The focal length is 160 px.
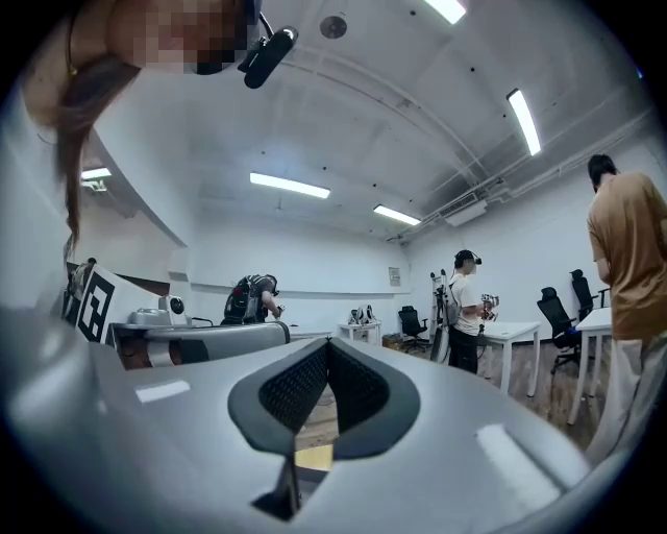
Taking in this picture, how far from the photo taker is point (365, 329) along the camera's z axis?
2.817m

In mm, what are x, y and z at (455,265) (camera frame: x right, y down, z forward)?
(1237, 38, 1320)

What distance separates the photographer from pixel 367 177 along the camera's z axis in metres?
2.498

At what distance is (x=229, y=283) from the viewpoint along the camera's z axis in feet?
8.368

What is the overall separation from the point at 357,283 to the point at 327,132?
283.5 centimetres

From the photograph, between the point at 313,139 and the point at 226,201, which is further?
the point at 226,201

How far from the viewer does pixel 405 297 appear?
381.1cm

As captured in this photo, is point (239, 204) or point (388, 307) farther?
point (388, 307)

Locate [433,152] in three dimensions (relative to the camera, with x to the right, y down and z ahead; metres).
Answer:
(1.599, -1.705, 1.920)

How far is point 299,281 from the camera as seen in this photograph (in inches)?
118.57

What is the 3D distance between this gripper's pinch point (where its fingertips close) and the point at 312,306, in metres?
3.048

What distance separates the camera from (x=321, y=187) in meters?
2.032

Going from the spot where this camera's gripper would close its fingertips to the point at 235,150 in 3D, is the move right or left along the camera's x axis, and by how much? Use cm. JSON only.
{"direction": "left", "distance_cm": 140.7}

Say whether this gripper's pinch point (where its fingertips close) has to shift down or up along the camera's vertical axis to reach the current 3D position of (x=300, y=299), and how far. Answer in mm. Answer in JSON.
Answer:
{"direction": "down", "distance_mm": 690}

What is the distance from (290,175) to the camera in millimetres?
2382

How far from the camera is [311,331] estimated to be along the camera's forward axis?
9.416ft

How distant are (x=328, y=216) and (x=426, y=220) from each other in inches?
85.47

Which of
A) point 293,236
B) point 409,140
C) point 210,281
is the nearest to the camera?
point 409,140

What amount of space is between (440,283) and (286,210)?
12.236ft

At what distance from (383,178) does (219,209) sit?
10.546 feet

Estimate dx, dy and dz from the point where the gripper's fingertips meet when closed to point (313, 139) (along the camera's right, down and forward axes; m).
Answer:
(-0.237, -1.736, 1.736)

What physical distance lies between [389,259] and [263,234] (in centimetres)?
304.5

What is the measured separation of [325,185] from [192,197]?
2404mm

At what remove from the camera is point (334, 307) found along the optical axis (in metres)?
3.157

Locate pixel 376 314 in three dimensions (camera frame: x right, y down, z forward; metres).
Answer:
(1.045, 1.207, 3.416)

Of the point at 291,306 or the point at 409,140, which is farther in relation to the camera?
the point at 291,306

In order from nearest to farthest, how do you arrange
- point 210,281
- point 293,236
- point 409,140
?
point 409,140
point 210,281
point 293,236
